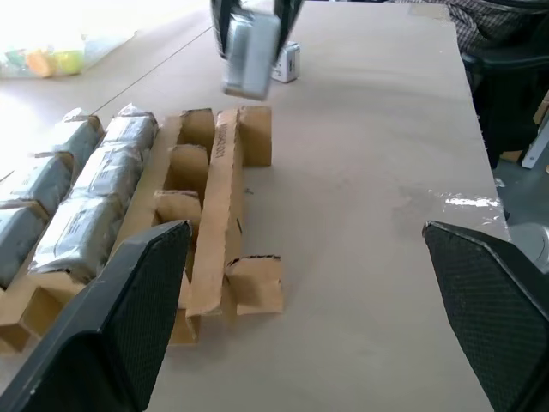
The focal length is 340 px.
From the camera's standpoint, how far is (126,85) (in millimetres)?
402

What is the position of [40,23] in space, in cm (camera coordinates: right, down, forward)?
(-27.6, -21.9, 39.4)

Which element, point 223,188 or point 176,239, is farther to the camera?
point 223,188

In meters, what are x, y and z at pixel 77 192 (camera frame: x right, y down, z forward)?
(-0.107, -0.009, 0.183)

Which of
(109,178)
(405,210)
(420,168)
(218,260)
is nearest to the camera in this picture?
(218,260)

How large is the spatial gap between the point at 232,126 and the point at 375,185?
4.43 inches

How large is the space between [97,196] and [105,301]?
5.39 inches

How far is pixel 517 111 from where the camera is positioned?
2.750 feet

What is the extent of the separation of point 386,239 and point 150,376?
0.170 m

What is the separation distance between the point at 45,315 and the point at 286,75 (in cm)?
32.5

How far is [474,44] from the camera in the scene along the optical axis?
0.873 metres

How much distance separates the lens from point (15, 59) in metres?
0.398

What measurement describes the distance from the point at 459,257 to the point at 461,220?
6.13 inches

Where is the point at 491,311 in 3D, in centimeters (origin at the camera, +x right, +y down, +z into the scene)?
(4.5, 2.1, 7.0)

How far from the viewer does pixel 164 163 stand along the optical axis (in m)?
0.219

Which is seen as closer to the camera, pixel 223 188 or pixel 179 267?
pixel 179 267

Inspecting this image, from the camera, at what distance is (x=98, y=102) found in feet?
1.215

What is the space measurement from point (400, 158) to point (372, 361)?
6.85 inches

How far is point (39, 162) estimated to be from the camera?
20.2 cm

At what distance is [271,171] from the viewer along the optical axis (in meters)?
0.268

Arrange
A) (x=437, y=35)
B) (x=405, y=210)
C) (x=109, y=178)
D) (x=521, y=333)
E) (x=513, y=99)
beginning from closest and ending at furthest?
(x=521, y=333), (x=109, y=178), (x=405, y=210), (x=437, y=35), (x=513, y=99)

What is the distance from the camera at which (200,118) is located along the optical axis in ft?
0.819

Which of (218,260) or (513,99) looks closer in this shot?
(218,260)
